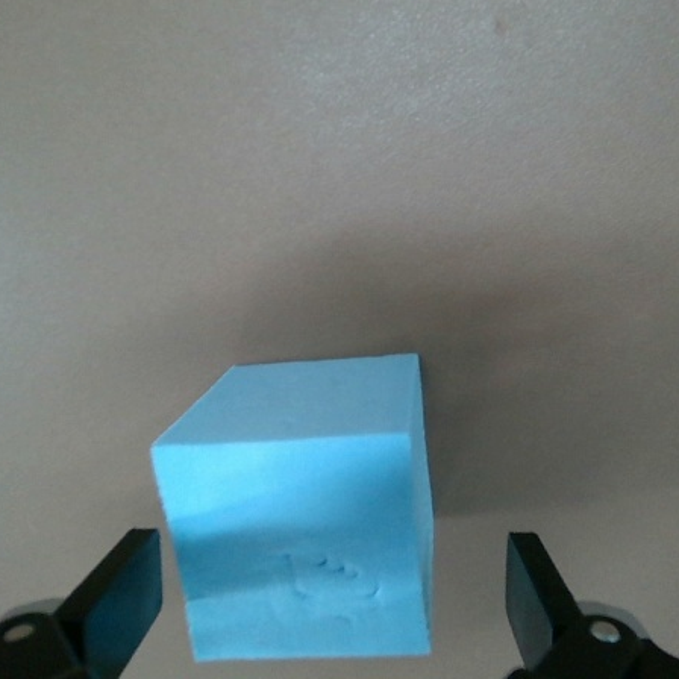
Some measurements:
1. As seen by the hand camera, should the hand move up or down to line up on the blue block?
Should be up.
